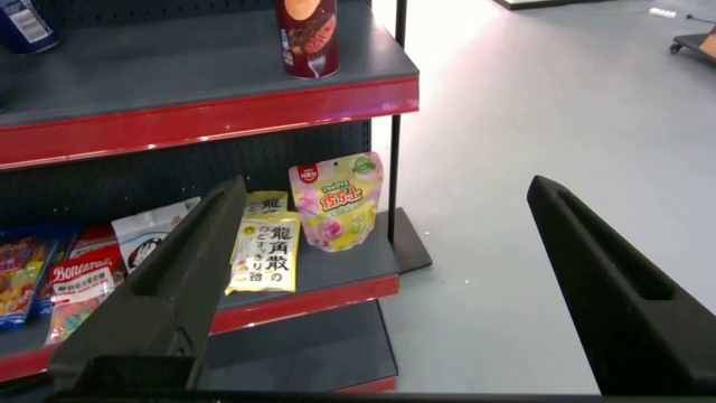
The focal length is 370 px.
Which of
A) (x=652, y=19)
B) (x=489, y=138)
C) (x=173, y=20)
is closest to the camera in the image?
(x=173, y=20)

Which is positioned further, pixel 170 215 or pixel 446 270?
pixel 446 270

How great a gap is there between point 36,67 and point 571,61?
311.2 cm

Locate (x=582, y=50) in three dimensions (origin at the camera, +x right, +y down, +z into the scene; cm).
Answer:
(174.0, -115.8, 282.2)

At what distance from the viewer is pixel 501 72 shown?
8.440ft

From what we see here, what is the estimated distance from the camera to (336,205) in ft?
2.36

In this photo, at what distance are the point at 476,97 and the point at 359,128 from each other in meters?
1.73

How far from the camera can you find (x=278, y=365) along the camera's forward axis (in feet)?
3.42

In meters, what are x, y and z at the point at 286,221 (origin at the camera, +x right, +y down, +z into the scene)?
(-0.154, 0.044, 0.819)

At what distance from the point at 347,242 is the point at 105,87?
506mm

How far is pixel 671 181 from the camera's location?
183.5cm

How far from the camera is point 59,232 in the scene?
78.9 cm

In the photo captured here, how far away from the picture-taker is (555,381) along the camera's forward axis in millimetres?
1158

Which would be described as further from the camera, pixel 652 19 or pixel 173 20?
pixel 652 19

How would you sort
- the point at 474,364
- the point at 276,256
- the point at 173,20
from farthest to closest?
the point at 474,364, the point at 276,256, the point at 173,20

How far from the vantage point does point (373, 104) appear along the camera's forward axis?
17.31 inches

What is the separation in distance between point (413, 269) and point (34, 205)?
44.68 inches

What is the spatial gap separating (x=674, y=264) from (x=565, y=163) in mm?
660

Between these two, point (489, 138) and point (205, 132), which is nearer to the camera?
point (205, 132)

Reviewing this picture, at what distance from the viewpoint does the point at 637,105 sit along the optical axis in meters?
2.30

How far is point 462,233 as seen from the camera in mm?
1585

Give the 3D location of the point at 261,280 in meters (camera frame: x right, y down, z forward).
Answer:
(-0.184, 0.154, 0.716)

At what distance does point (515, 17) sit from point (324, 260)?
340.4cm
